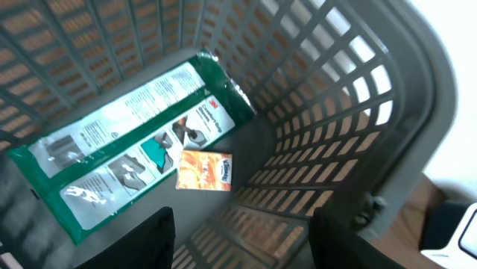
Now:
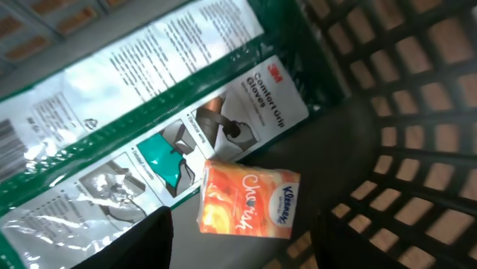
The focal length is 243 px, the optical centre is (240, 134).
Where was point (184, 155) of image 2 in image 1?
[166, 149]
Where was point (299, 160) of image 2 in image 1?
[232, 150]
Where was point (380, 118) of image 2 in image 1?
[273, 124]
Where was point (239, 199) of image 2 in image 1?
[199, 167]
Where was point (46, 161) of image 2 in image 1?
[90, 156]
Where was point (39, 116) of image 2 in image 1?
[86, 132]
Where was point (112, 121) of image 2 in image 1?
[125, 133]
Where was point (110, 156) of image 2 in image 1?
[125, 151]
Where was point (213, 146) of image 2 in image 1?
[182, 144]
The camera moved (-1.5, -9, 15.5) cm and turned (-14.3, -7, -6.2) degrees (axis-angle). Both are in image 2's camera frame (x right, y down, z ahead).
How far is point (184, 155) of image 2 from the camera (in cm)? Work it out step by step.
Same point in image 1: (166, 149)
Lens distortion: small
With the camera's turn undone = (166, 149) rotated by (14.3, 7, 6.2) degrees = (199, 82)
Disparity in y = 82 - 155 = -73 px
Pixels from centre = 82 - 134 = -52 px
Depth = (focal length * move down - pixels from centre * move ahead) / disparity = (243 * (-9) - (-52) * 15.5) / (-73) = (-2187 - (-806)) / (-73) = -1381 / (-73) = 18.9 cm
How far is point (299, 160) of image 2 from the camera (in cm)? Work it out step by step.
Same point in image 1: (232, 150)
Lens distortion: small
With the camera's turn undone = (232, 150) rotated by (14.3, 7, 6.2) degrees = (264, 89)
Disparity in y = 89 - 160 = -71 px
Pixels from centre = 89 - 134 = -45 px
Depth = (focal length * move down - pixels from centre * move ahead) / disparity = (243 * (-9) - (-45) * 15.5) / (-71) = (-2187 - (-697.5)) / (-71) = -1489.5 / (-71) = 21.0 cm
